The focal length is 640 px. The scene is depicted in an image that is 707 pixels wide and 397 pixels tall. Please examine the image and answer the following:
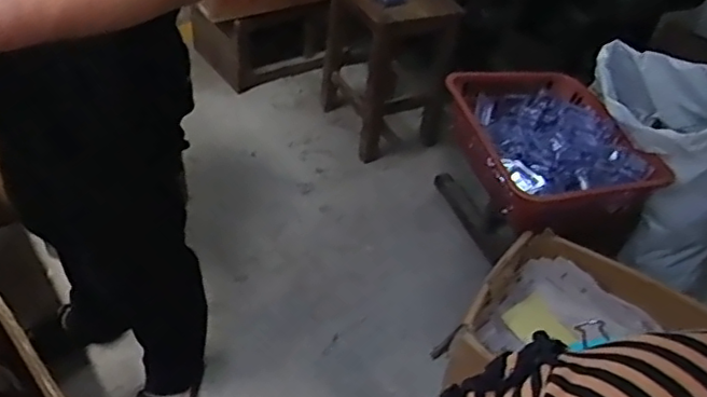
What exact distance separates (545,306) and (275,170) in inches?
36.29

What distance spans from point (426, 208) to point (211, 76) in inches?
38.94

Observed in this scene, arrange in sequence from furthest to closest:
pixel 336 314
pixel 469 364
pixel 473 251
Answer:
pixel 473 251, pixel 336 314, pixel 469 364

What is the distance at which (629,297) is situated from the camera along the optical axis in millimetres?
1337

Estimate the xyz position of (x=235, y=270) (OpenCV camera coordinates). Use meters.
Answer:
(-0.300, 0.182, 1.629)

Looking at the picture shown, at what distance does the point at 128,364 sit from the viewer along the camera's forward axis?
1375mm

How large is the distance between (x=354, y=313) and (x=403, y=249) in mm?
246

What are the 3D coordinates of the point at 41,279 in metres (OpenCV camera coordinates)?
(-0.734, 0.191, 1.505)

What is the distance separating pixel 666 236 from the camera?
1.540 meters

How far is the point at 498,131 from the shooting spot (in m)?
1.720

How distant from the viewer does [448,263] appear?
171.7 centimetres

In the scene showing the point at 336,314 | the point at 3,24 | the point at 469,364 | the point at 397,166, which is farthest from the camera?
the point at 397,166

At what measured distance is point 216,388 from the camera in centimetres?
135.2

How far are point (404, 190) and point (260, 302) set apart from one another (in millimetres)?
563

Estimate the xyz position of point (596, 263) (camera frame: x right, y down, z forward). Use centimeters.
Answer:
(50.3, 13.5, 132.4)

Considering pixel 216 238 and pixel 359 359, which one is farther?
pixel 216 238

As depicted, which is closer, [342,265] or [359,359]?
[359,359]

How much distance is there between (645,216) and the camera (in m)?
1.537

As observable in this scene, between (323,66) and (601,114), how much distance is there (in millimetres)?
949

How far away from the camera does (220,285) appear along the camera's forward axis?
158.5 centimetres

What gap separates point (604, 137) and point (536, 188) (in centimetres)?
27.2

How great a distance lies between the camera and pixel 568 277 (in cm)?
135.8
